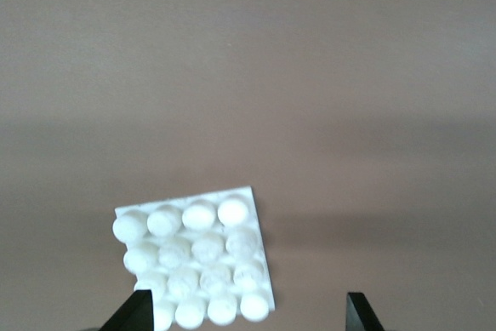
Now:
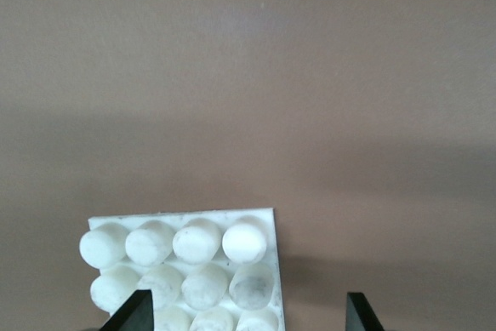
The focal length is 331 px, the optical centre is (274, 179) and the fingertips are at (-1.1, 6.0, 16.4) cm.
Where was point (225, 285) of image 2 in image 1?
[222, 244]
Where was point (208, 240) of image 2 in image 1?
[207, 213]
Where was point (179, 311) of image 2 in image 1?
[190, 269]
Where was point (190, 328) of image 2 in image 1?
[200, 279]
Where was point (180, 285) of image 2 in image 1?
[190, 248]
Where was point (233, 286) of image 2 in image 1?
[228, 244]
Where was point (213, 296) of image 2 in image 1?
[214, 253]
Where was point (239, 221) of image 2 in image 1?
[228, 198]
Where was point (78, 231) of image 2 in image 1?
[107, 219]
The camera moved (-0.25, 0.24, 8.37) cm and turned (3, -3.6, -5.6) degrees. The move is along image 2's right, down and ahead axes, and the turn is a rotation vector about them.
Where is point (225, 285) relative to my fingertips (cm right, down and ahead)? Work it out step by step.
In image 1: (222, 244)
Lens distortion: small
With the camera's turn undone = (222, 244) rotated by (-3, 3.6, 5.6) degrees = (236, 257)
Parallax in y = 257 - 285 = -28 px
Pixels from centre = 257 - 179 = 78 px
Depth = (focal length · move down - pixels from centre · move ahead) / parallax = (331 · 0.24 - 78 · 8.37) / (-28) = (79.44 - 652.86) / (-28) = -573.42 / (-28) = 20.5 cm
Right of the camera = (x - centre x) · depth / focal length = (225 - 274) · 20.5 / 331 = -3.0 cm
Down from the camera = (y - centre y) · depth / focal length = (285 - 179) · 20.5 / 331 = 6.6 cm
Offset = (right, down, depth) - fingertips = (-3.0, 6.6, 20.5) - (-1.1, 6.0, 16.4) = (-1.9, 0.6, 4.1) cm
If I closed now, would that point be between the fingertips? no
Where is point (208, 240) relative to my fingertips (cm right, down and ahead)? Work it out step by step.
In image 1: (207, 213)
Lens distortion: small
With the camera's turn undone = (207, 213) rotated by (-3, 3.6, 5.6) degrees = (224, 224)
Parallax in x = 224 - 208 = 16 px
Pixels from centre = 224 - 274 = -50 px
Depth = (focal length · move right - pixels from centre · move ahead) / parallax = (331 · (-0.25) - (-50) · 8.37) / 16 = (-82.75 - (-418.5)) / 16 = 335.75 / 16 = 21.0 cm
Right of the camera = (x - centre x) · depth / focal length = (208 - 274) · 21.0 / 331 = -4.2 cm
Down from the camera = (y - centre y) · depth / focal length = (240 - 179) · 21.0 / 331 = 3.9 cm
Offset = (right, down, depth) - fingertips = (-4.2, 3.9, 21.0) - (-1.1, 6.0, 16.4) = (-3.1, -2.1, 4.6) cm
If I closed now, would that point be between the fingertips? no
